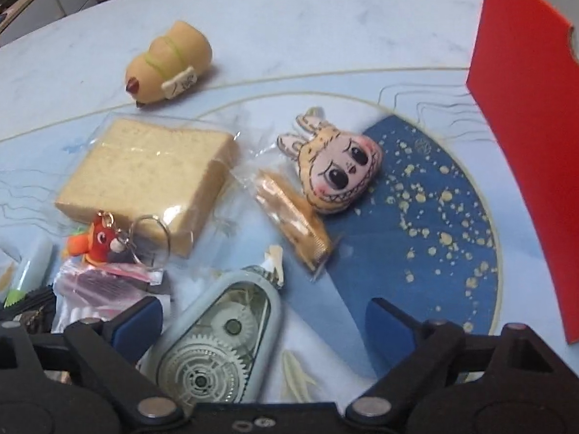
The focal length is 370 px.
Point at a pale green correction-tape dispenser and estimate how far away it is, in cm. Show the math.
Pixel: (220, 343)
Opposite edges: (199, 297), (268, 366)
Size in pixels = √((268 − 199)² + (366 − 297)²) = 98 px
True size ≈ 4.4 cm
Distance from the camera = focal length × true size / size in pixels = 370 × 4.4 / 98 = 16.6 cm
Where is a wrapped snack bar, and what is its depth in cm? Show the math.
Pixel: (293, 221)
Opposite edges: (259, 170), (326, 261)
Size in pixels = √((326 − 259)² + (261 − 170)²) = 113 px
True size ≈ 6.0 cm
Distance from the camera = focal length × true size / size in pixels = 370 × 6.0 / 113 = 19.6 cm
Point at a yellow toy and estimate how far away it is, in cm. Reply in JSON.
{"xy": [169, 67], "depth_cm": 26.0}
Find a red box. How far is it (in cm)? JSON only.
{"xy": [567, 177], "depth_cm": 14.0}
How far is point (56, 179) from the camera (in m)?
0.267
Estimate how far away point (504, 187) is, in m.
0.195
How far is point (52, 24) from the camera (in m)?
0.502
